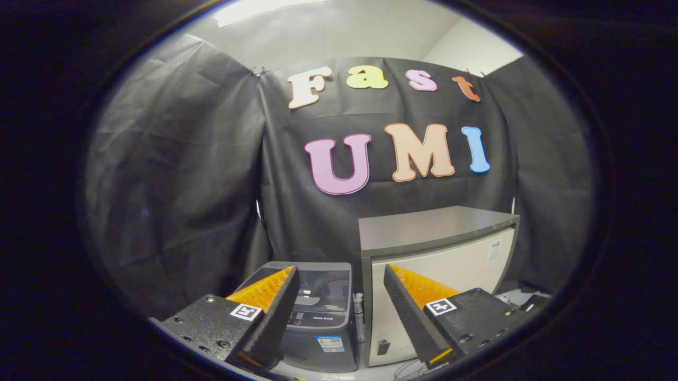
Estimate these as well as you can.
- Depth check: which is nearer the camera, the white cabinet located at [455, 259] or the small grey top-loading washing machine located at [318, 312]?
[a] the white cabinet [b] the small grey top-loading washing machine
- a
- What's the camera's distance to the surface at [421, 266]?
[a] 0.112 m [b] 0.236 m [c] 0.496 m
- b
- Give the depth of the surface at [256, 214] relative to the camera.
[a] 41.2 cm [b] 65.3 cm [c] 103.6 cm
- b
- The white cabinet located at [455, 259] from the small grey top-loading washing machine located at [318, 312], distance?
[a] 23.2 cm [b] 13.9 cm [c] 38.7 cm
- c
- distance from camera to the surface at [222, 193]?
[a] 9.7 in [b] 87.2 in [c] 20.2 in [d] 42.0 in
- c
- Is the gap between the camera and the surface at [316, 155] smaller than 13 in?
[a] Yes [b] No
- b
